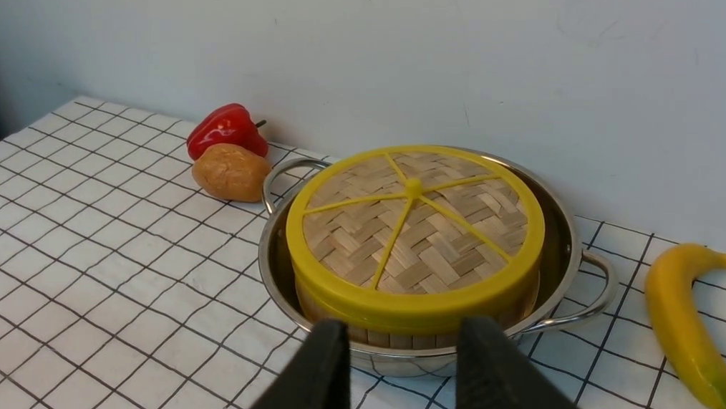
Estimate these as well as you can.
Q1. Need depth of the pot at [563, 242] from the camera.
A) 27.6 cm B) 55.3 cm
A1. B) 55.3 cm

Q2. Which one is closer to the lens, the spot at [723, 236] or the spot at [362, 150], in this image?
A) the spot at [723, 236] B) the spot at [362, 150]
A2. A) the spot at [723, 236]

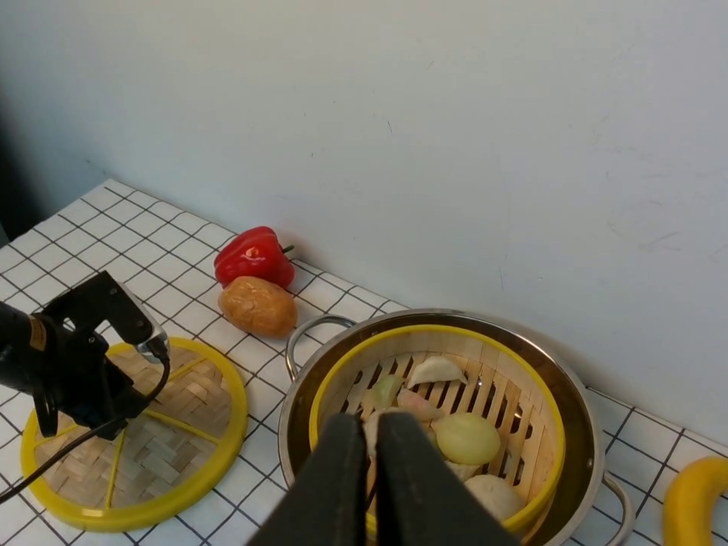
Q3. Need depth of the spot at [10, 302] from the camera.
A) 83.8 cm B) 162.7 cm C) 315.9 cm
A3. A) 83.8 cm

Q4. Which one is closer to the lens, the steamer at [528, 403] or the spot at [230, 95], in this image?
A) the steamer at [528, 403] B) the spot at [230, 95]
A4. A) the steamer at [528, 403]

